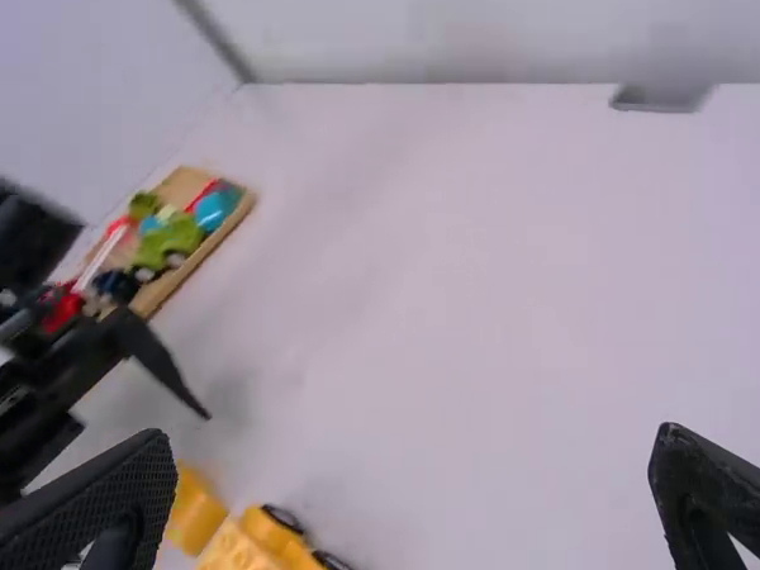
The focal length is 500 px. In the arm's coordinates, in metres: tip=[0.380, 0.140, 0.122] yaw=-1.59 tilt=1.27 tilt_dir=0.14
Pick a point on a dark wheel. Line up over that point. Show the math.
Dark wheel: pixel (283, 516)
Going straight down, the gripper lands: below the image
Error right in the image ≈ -0.153 m
Error up in the image ≈ 0.054 m
Image right, in the arm's axes = (cos(yaw), sin(yaw)) = (cos(-1.59), sin(-1.59)) = (-0.019, -1.000)
Image up, in the arm's axes = (-sin(yaw), cos(yaw)) = (1.000, -0.019)
Move = error right * image right + error up * image up = -0.153 * (-0.019, -1.000) + 0.054 * (1.000, -0.019) = (0.057, 0.152) m
Target = tip + move = (0.380, 0.140) + (0.057, 0.152) = (0.437, 0.292) m
Length of the move = sqrt(0.057^2 + 0.152^2) = 0.162 m
Already lined up (within 0.02 m)? 0.162 >= 0.02, so no
